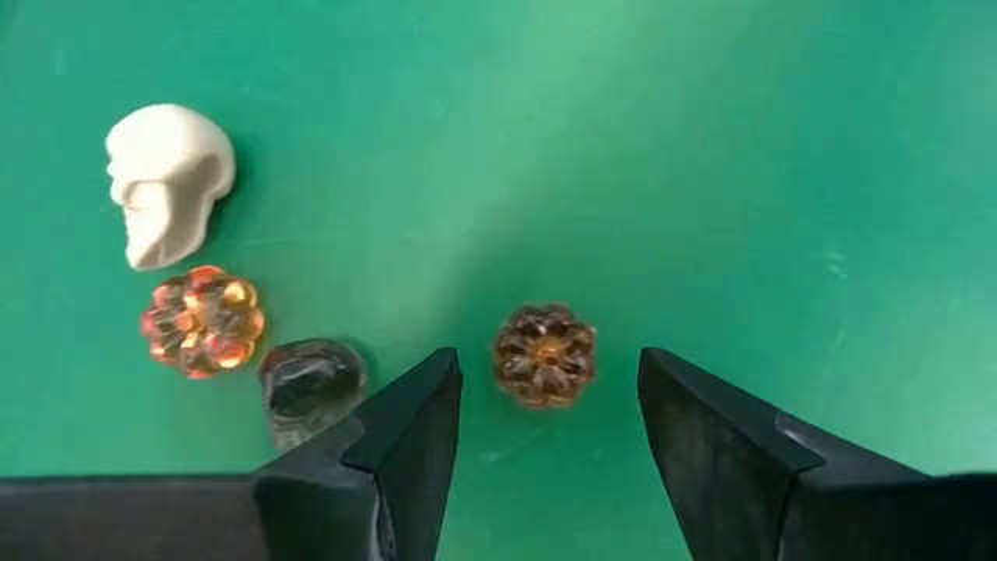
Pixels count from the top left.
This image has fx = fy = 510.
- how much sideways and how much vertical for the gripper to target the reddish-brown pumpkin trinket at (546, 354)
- 1 mm left, then 5 mm up
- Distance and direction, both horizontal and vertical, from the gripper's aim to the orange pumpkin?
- 71 mm left, then 14 mm up
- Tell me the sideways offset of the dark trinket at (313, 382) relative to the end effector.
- 49 mm left
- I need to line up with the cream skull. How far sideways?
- 74 mm left
